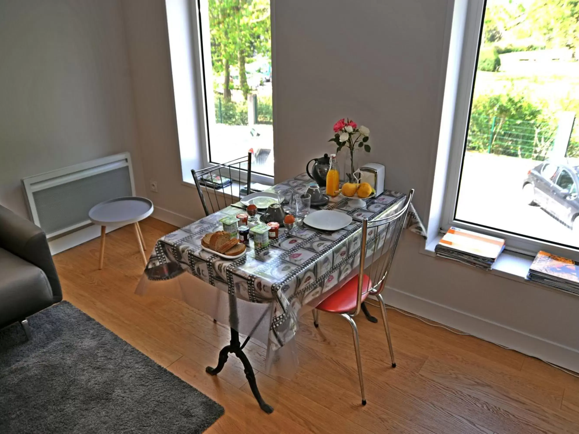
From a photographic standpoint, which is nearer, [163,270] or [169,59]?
[163,270]

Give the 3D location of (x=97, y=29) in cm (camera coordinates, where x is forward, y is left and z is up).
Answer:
(325, 142, 138)

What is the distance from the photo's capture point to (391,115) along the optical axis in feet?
7.75

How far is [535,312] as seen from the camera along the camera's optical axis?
2.24 meters

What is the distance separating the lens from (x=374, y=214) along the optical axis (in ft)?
7.06

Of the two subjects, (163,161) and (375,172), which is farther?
(163,161)

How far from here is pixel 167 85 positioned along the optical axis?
3.34 meters

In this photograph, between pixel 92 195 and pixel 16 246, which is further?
pixel 92 195

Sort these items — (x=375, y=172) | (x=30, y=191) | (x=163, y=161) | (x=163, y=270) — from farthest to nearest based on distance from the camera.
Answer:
(x=163, y=161) > (x=30, y=191) > (x=375, y=172) > (x=163, y=270)

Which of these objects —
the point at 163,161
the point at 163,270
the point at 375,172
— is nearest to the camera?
the point at 163,270

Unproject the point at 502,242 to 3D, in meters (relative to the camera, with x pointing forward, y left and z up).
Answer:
(2.37, -1.13, -0.13)

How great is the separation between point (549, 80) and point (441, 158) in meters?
0.59

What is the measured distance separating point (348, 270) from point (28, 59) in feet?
8.40

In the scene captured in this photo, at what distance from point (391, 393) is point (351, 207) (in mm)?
900

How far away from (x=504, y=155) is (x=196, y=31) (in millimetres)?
2311

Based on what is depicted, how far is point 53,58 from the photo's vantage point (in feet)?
10.1

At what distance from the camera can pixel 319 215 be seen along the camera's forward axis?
2096 millimetres

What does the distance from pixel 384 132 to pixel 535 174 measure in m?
0.78

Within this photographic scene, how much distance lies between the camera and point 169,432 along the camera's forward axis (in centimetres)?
189

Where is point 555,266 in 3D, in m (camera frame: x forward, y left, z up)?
(2.18, -1.30, -0.24)

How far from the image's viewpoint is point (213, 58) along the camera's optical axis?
3322mm

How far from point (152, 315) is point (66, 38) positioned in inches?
80.9

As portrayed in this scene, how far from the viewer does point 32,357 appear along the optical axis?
2318 mm
